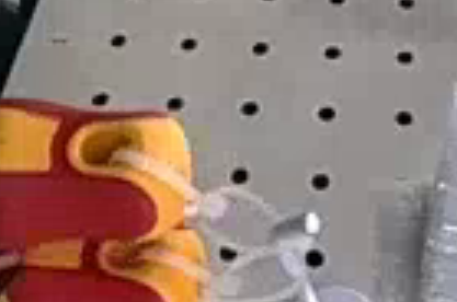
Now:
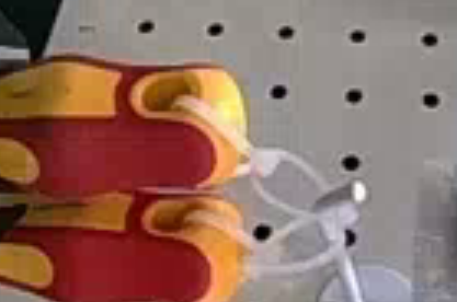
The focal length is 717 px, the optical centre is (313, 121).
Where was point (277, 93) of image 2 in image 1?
[248, 110]
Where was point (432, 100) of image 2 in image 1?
[405, 118]
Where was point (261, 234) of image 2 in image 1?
[226, 256]
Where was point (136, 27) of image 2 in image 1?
[108, 41]
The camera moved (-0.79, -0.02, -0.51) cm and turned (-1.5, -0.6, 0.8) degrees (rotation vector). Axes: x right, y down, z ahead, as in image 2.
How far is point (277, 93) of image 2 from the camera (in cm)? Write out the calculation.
In image 1: (248, 110)
Lens distortion: small
Without the rotation = (248, 110) rotated by (1.5, 0.6, -0.8) degrees = (255, 92)
Shift in x = 255 - 277 = -22 px
Pixels from centre = 255 - 313 = -58 px
Depth = (focal length · move right - pixels from centre · move ahead) / shift = (717 · (-0.79) - (-58) · (-0.51)) / (-22) = (-566.43 - 29.58) / (-22) = -596.01 / (-22) = 27.1 cm
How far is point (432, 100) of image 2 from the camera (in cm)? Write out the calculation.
In image 1: (405, 118)
Lens distortion: small
Without the rotation = (405, 118) rotated by (1.5, 0.6, -0.8) degrees = (413, 98)
Shift in x = 413 - 432 = -19 px
Pixels from centre = 413 - 313 = 100 px
Depth = (focal length · move right - pixels from centre · move ahead) / shift = (717 · (-0.79) - 100 · (-0.51)) / (-19) = (-566.43 - (-51)) / (-19) = -515.43 / (-19) = 27.1 cm
